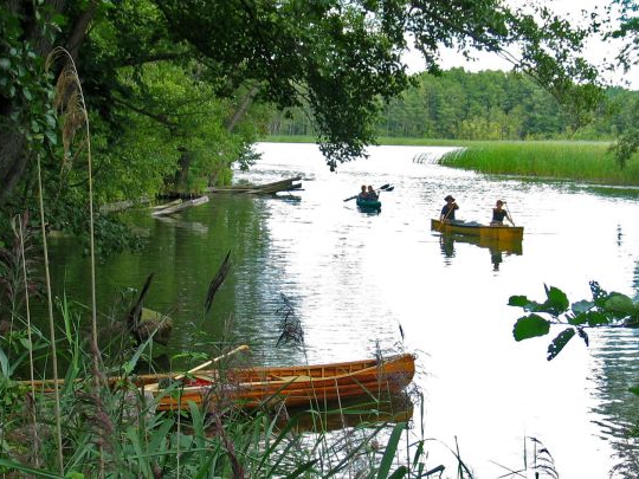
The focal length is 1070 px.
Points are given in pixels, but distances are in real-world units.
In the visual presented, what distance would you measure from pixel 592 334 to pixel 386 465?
512 inches

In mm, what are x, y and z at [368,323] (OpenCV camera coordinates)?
(689, 1178, 15037)

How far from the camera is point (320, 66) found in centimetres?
1101

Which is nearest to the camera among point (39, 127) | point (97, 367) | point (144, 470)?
point (97, 367)

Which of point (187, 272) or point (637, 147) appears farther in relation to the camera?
point (637, 147)

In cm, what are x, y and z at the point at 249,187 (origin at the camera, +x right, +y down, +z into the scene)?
(-269, -199, 4105)

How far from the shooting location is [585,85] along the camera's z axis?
11.5 metres

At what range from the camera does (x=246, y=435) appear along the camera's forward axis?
3.30 metres

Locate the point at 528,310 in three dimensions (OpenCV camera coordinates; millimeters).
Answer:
(557, 189, 2854)

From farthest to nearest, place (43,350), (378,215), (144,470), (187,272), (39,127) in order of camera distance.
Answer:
(378,215), (187,272), (43,350), (39,127), (144,470)

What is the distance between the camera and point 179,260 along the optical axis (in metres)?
20.6

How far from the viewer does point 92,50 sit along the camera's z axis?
35.4 feet

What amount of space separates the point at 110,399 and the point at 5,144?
5.83m

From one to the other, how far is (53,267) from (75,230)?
7722 millimetres

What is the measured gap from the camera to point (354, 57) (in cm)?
1176

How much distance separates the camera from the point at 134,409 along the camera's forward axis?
346 cm

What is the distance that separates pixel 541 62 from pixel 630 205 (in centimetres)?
2534

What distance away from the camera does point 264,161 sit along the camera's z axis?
73265mm

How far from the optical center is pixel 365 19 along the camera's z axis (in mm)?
12282

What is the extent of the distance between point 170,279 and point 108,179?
2.74 meters

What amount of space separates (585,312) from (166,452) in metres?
1.16

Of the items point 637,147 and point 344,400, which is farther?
point 637,147

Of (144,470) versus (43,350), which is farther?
(43,350)
